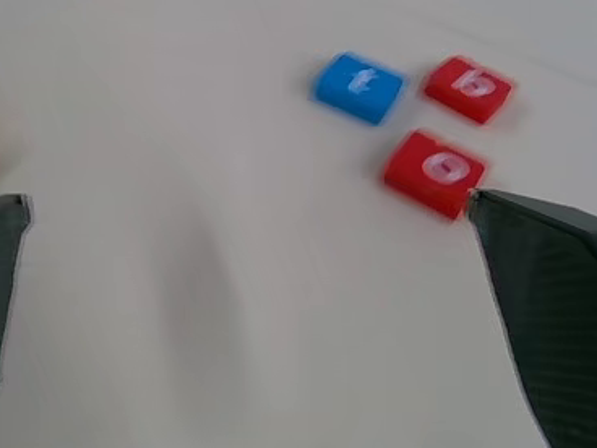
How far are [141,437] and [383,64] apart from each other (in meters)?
0.21

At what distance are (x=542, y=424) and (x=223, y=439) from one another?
0.11m

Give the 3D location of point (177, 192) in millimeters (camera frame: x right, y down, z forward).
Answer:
(-45, -12, 235)

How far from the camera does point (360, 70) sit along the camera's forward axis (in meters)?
0.28

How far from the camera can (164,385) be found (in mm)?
185

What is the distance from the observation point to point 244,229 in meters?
0.23

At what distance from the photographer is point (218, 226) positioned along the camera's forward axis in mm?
229

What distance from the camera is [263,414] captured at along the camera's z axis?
0.19 metres

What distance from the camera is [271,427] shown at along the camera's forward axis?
18.4 centimetres

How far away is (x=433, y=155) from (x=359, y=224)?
0.04m

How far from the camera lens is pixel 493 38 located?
1.123 feet

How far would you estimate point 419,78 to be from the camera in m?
0.31

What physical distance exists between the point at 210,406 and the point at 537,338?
4.55 inches

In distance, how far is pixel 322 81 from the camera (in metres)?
0.28

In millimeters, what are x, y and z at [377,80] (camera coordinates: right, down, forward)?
(34, -63, 283)

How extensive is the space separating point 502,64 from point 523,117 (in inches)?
1.63

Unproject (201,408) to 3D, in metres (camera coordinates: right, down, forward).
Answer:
(-0.028, 0.052, 0.183)
